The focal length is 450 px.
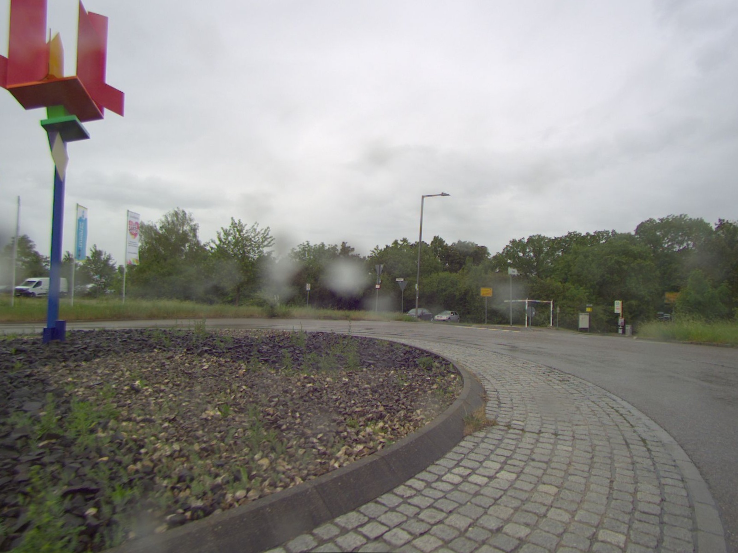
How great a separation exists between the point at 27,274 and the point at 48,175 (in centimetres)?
5724

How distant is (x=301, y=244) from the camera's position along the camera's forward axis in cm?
7735

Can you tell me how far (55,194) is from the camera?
840 centimetres

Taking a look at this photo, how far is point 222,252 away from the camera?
3486cm

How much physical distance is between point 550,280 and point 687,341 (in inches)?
1713

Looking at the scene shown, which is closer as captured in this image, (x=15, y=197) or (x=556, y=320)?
(x=15, y=197)

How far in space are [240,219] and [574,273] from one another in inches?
2058

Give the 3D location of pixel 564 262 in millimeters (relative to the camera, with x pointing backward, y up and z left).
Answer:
(-75211, 2157, -31666)

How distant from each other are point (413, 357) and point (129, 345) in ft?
16.4

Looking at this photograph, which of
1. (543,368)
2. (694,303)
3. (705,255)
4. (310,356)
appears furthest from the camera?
(705,255)

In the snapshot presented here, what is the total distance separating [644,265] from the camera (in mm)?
73132

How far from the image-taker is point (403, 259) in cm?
6470

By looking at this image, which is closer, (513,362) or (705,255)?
(513,362)

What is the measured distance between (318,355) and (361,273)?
177ft

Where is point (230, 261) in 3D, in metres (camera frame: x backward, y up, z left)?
(-35.13, 1.08, 10.83)

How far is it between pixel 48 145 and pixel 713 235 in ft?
108

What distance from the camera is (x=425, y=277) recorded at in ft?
192

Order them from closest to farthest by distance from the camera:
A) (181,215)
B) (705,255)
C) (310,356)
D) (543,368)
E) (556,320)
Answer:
(310,356), (543,368), (705,255), (556,320), (181,215)

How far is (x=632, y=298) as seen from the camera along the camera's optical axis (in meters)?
65.3

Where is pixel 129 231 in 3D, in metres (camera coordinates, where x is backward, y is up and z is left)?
(-35.47, 3.48, 19.11)

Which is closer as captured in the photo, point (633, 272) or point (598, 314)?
point (598, 314)

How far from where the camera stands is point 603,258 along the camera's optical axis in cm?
7103

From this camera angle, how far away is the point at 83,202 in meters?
34.0
